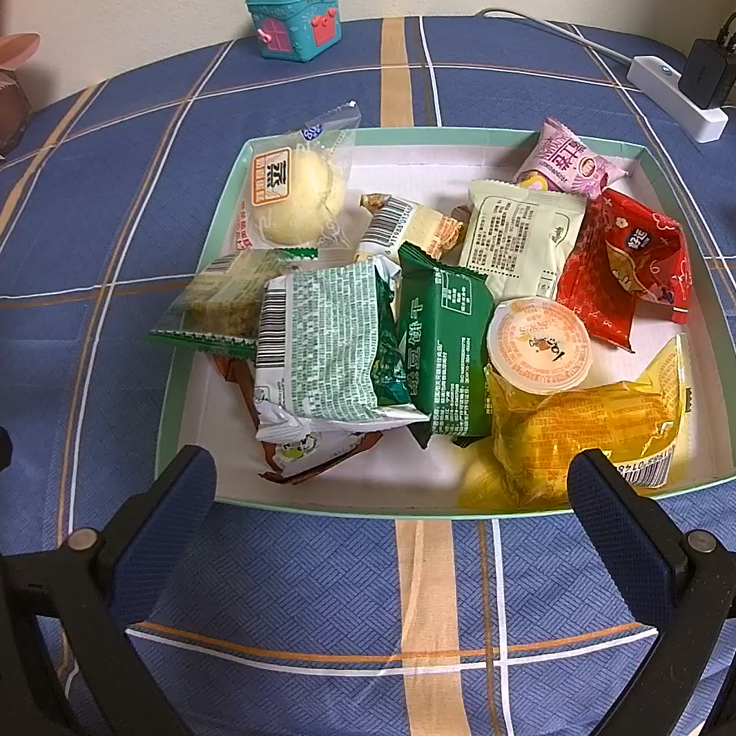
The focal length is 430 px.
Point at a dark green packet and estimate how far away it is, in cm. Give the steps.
Position in the image: (447, 340)
Edges: (445, 434), (446, 265)
Apparent span = √((446 - 445)² + (434 - 265)²) = 169 px
Real span ≈ 6.8 cm
Depth = focal length · real span / apparent span = 430 · 6.8 / 169 = 17.3 cm
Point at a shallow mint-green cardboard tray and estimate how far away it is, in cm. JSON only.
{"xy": [719, 324], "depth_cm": 18.5}
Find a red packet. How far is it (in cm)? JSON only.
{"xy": [630, 267], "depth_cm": 20.0}
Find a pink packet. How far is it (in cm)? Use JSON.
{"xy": [571, 163], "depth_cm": 22.0}
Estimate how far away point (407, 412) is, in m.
0.15
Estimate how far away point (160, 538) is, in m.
0.07
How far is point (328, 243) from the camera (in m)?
0.22
